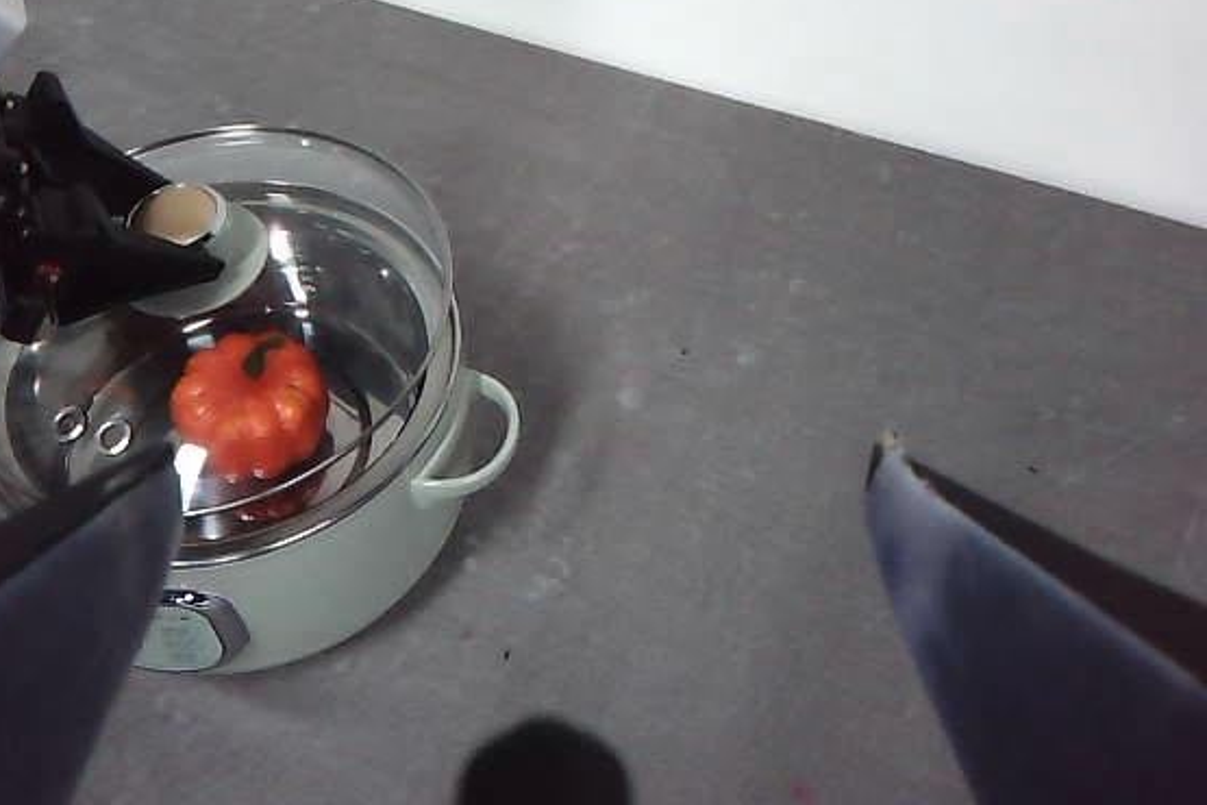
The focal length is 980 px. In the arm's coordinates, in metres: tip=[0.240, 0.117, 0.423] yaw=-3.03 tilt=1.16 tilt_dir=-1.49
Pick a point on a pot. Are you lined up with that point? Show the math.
Pot: at (336, 575)
Where the gripper would land, going straight down: below the picture
Error right in the picture ~ -0.063 m
Error up in the picture ~ 0.149 m
Picture right, in the arm's axes = (cos(yaw), sin(yaw)) = (cos(-3.03), sin(-3.03)) = (-0.994, -0.111)
Picture up, in the arm's axes = (-sin(yaw), cos(yaw)) = (0.111, -0.994)
Move = error right * picture right + error up * picture up = -0.063 * (-0.994, -0.111) + 0.149 * (0.111, -0.994) = (0.079, -0.141) m
Target = tip + move = (0.240, 0.117) + (0.079, -0.141) = (0.319, -0.024) m
Distance to move = sqrt(0.079**2 + (-0.141)**2) = 0.162 m
Lined up (within 0.02 m)? 0.162 >= 0.02, so no
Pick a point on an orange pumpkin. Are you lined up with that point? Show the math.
Orange pumpkin: at (249, 405)
Where the gripper would land, going straight down: below the picture
Error right in the picture ~ -0.118 m
Error up in the picture ~ 0.232 m
Picture right, in the arm's axes = (cos(yaw), sin(yaw)) = (cos(-3.03), sin(-3.03)) = (-0.994, -0.111)
Picture up, in the arm's axes = (-sin(yaw), cos(yaw)) = (0.111, -0.994)
Move = error right * picture right + error up * picture up = -0.118 * (-0.994, -0.111) + 0.232 * (0.111, -0.994) = (0.143, -0.218) m
Target = tip + move = (0.240, 0.117) + (0.143, -0.218) = (0.383, -0.101) m
Distance to move = sqrt(0.143**2 + (-0.218)**2) = 0.261 m
Lined up (within 0.02 m)? 0.261 >= 0.02, so no
